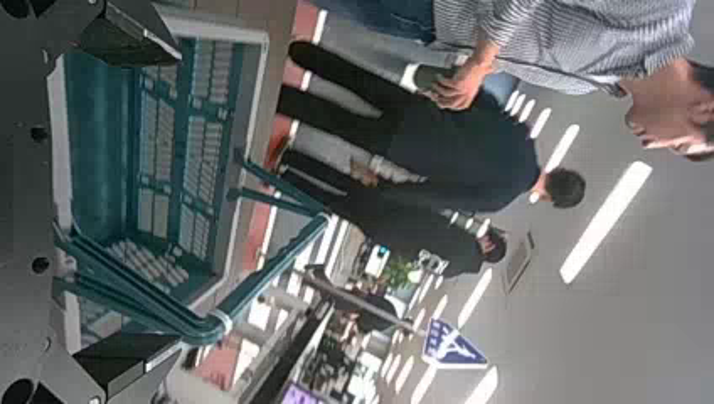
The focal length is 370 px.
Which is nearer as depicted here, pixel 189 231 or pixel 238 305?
pixel 238 305

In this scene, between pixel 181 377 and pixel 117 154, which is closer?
pixel 117 154

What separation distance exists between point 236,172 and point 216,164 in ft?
0.090

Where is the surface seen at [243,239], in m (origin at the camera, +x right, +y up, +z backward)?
(-0.273, -0.079, -0.860)

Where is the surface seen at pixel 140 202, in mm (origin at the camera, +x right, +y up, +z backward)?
(-277, 5, -460)

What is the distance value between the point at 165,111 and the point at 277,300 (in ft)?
8.008

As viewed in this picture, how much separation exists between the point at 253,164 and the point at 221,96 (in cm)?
7.5

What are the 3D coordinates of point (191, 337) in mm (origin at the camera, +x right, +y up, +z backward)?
(-97, -76, -211)

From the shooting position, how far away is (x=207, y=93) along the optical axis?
0.375 meters

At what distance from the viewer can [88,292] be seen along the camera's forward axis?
23.8 centimetres

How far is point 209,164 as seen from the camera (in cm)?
40.5

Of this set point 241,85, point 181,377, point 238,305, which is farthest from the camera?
point 181,377

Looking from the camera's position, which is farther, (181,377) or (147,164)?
(181,377)

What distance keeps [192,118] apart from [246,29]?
133 mm

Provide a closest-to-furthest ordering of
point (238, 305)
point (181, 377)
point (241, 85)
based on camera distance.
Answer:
point (238, 305) < point (241, 85) < point (181, 377)

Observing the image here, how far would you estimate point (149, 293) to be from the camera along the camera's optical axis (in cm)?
21.6

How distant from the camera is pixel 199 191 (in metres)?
0.423

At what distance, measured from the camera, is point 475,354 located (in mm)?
2760

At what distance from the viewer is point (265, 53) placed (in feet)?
1.130

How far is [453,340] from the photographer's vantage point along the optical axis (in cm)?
284.1

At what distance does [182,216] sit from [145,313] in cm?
24.2

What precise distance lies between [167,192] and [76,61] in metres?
0.160

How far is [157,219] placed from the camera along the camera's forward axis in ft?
1.516
